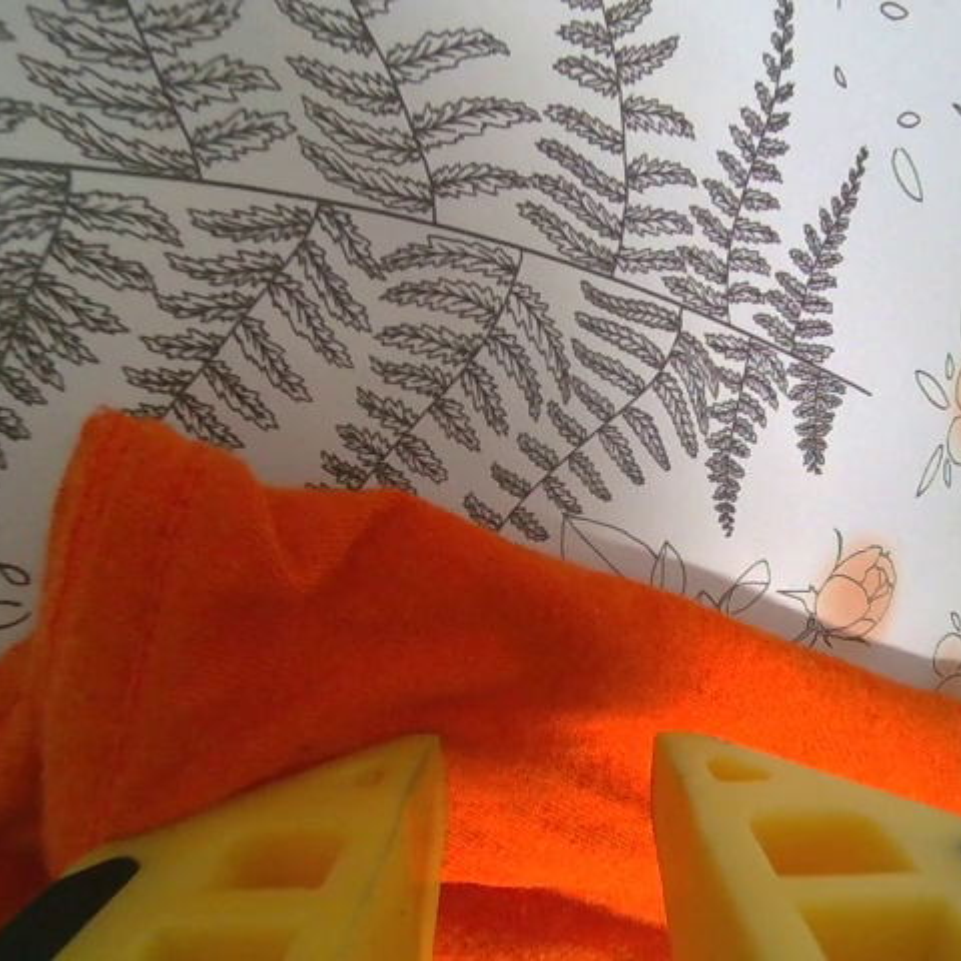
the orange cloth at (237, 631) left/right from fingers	left 32 millimeters
